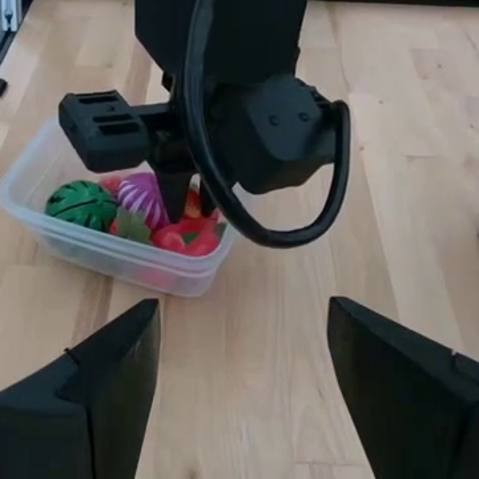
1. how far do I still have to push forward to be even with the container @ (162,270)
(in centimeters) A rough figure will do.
18 cm
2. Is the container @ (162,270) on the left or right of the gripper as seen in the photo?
left
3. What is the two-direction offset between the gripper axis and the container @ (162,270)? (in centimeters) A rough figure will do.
left 4 cm and down 7 cm
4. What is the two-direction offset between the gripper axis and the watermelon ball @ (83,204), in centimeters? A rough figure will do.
left 10 cm and down 3 cm
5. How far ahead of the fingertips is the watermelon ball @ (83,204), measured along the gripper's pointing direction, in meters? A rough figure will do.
0.22 m
